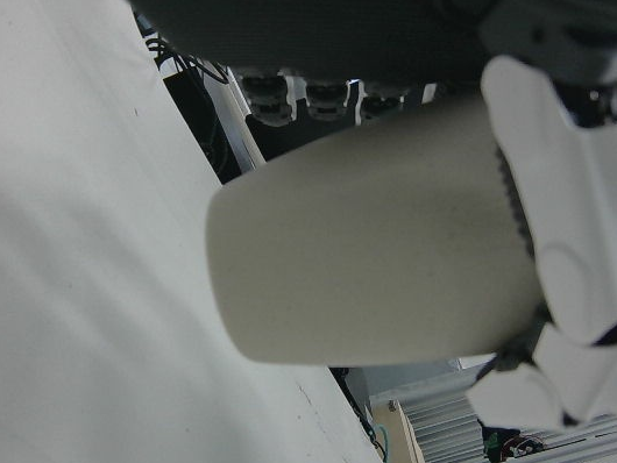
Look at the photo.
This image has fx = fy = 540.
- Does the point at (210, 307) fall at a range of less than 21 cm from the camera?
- No.
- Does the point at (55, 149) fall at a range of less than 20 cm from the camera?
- No.
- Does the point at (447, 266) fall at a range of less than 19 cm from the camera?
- Yes.
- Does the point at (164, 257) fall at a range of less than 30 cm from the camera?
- No.
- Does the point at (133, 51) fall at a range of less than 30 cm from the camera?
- No.
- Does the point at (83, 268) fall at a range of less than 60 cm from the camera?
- Yes.
